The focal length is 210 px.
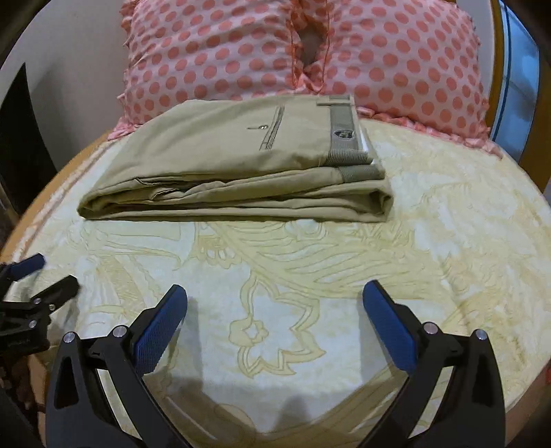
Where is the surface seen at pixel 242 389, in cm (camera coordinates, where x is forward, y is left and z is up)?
(7.8, 1.5, -7.9)

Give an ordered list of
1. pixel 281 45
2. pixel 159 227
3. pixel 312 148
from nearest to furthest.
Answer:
pixel 159 227, pixel 312 148, pixel 281 45

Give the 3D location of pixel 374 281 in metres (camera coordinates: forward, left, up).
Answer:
(0.101, -0.053, -0.030)

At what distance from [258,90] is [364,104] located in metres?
0.193

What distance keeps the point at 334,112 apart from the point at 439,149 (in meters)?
0.181

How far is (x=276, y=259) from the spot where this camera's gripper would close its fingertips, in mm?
15

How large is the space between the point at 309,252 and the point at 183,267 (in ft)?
0.274

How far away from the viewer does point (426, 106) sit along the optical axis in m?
0.265

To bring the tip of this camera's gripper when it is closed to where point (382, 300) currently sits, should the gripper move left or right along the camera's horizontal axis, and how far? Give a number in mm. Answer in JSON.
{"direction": "right", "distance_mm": 49}

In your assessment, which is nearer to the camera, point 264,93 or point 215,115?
point 215,115

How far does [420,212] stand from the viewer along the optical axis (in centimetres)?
14.6

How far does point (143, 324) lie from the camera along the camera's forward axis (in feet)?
0.225

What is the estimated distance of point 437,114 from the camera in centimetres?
26.5

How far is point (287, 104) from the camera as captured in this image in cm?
26.2

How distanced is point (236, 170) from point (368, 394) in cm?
16.4

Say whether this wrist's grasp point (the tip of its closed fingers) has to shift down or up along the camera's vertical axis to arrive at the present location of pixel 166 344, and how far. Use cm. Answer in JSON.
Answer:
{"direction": "down", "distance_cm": 1.9}

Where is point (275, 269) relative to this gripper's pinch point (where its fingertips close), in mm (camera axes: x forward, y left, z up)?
(-3, 1, 9)

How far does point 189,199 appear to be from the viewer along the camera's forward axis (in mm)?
154

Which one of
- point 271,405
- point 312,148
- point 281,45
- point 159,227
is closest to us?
point 271,405

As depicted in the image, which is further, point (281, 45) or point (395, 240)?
point (281, 45)

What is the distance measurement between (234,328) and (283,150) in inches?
5.03

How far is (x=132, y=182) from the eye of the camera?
148 millimetres

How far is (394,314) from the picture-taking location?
2.91 inches

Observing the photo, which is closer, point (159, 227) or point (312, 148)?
point (159, 227)

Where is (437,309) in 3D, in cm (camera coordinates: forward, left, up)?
(9.1, -9.7, -5.0)

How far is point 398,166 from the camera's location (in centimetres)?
19.6

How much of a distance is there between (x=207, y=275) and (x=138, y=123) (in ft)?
1.558
